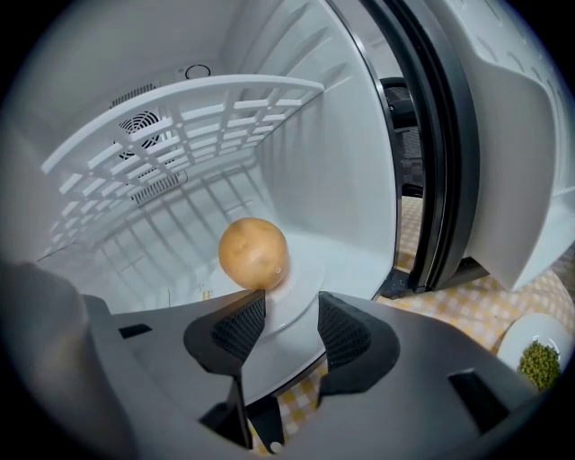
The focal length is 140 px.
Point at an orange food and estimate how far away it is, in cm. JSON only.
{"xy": [254, 258], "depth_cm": 11.0}
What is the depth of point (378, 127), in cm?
7.4
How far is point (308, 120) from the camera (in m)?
0.11
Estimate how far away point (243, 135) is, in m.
0.14
